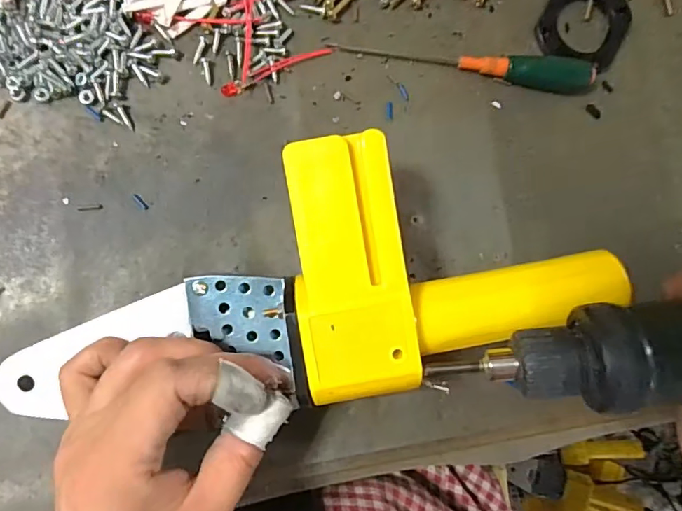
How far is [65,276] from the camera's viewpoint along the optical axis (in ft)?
0.77

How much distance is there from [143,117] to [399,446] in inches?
8.48

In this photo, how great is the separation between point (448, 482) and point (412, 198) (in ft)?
0.70

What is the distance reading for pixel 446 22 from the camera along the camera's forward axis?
0.949 ft

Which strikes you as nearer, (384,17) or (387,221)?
(387,221)

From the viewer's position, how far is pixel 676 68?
31.3cm

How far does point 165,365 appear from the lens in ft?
0.56

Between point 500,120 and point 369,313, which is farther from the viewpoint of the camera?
point 500,120

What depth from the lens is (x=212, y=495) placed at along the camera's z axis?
184 millimetres

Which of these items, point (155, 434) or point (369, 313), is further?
point (369, 313)

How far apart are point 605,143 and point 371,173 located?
17.6 centimetres

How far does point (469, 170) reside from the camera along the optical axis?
0.919 feet

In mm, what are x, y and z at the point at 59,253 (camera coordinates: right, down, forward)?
(-137, -1, 236)

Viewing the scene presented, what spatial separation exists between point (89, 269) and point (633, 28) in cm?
33.9

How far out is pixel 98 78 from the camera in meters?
0.24

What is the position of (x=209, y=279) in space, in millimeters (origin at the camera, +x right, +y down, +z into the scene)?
(-59, 11, 222)

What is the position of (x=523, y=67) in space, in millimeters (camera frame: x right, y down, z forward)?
(100, -104, 281)

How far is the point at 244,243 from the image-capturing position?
25.4 centimetres

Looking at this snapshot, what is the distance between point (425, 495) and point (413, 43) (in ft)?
0.92

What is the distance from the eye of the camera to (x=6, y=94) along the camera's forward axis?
23.8 centimetres

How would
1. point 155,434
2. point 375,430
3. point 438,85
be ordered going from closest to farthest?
1. point 155,434
2. point 375,430
3. point 438,85

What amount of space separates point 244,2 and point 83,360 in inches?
7.71

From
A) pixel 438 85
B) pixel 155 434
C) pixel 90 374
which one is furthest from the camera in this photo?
pixel 438 85
